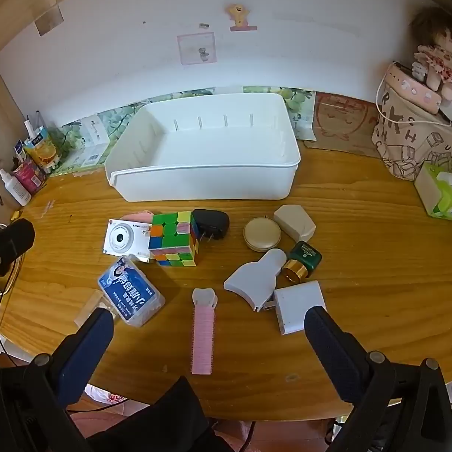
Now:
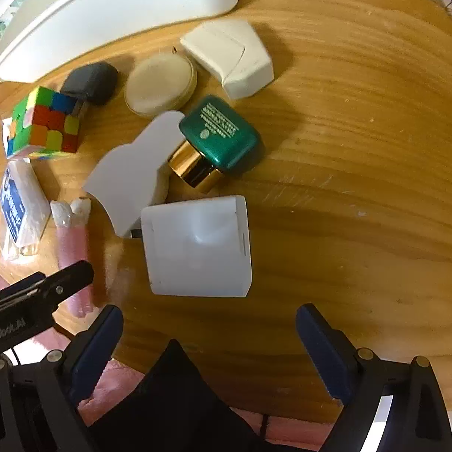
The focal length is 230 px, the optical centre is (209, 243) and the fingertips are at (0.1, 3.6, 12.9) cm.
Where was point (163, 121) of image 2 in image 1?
[273, 252]
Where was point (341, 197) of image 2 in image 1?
[349, 279]
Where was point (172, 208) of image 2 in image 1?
[292, 287]
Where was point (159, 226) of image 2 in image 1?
[286, 296]
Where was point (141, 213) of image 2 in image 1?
[274, 292]
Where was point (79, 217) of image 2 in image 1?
[214, 303]
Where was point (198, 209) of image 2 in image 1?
[304, 287]
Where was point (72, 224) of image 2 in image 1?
[212, 305]
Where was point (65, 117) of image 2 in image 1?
[195, 240]
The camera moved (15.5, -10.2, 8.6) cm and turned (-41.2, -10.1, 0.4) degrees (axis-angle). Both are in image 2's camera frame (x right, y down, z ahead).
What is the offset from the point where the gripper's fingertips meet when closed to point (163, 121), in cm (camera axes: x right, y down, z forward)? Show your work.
Same point in image 1: (273, 252)
Lens distortion: large, but it has little effect on this depth
Corrected for the turn = (273, 252) rotated by (41.2, 10.1, -0.4) degrees = (348, 47)
Shift in x = 348 - 163 = 185 px
Pixels from centre = 348 - 209 = 139 px
Depth = (focal length * move right - pixels from centre * move ahead) / shift = (230 * 15.5 - 139 * 8.6) / 185 = (3565 - 1195.4) / 185 = 2369.6 / 185 = 12.8 cm
Right of the camera ≈ -2.9 cm
Down from the camera ≈ -7.7 cm
Offset = (right, down, depth) - fingertips = (-2.9, -7.7, 12.8) - (0.1, 3.6, 12.9) = (-3.0, -11.3, -0.1) cm
Between the fingers? no
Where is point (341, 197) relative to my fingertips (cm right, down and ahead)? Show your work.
Same point in image 1: (349, 279)
Lens distortion: too large to triangulate
Estimated depth ≈ 11.4 cm
Right of the camera ≈ 7.5 cm
Down from the camera ≈ -2.6 cm
Offset = (right, down, depth) - fingertips = (7.5, -2.6, 11.4) - (0.1, 3.6, 12.9) = (7.4, -6.2, -1.5) cm
Between the fingers? no
